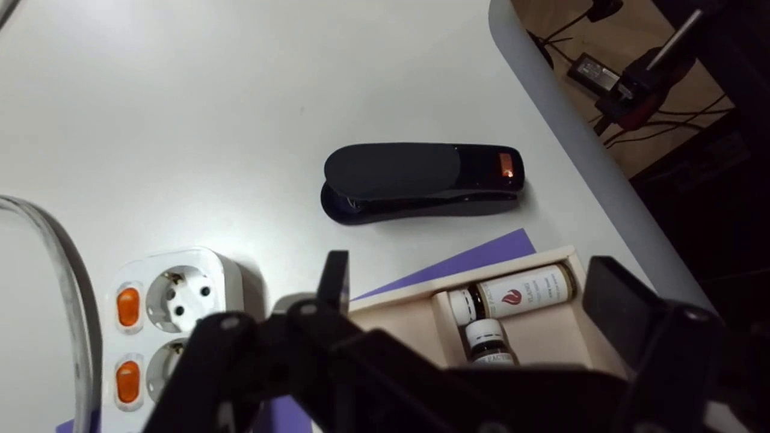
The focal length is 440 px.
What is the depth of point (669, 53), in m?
0.30
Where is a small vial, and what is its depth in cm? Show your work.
Position in the image: (509, 295)
Edges: (452, 309), (573, 279)
Apparent size = √((573 - 452)² + (309 - 279)²) = 125 px
Real size ≈ 7.7 cm
Distance from the camera = focal length · real size / apparent size = 440 · 7.7 / 125 = 27.1 cm
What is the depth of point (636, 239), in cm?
30.9
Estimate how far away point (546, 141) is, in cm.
32.7
